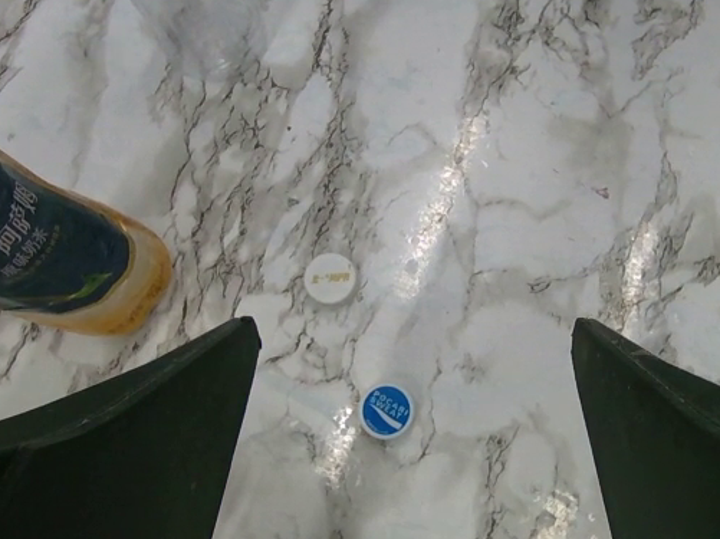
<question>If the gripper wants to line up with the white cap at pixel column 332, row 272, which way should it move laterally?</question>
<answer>Left.</answer>
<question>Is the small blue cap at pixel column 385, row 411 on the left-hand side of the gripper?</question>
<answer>Yes.</answer>
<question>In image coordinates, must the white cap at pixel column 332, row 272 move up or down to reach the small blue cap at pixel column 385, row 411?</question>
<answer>Down.</answer>
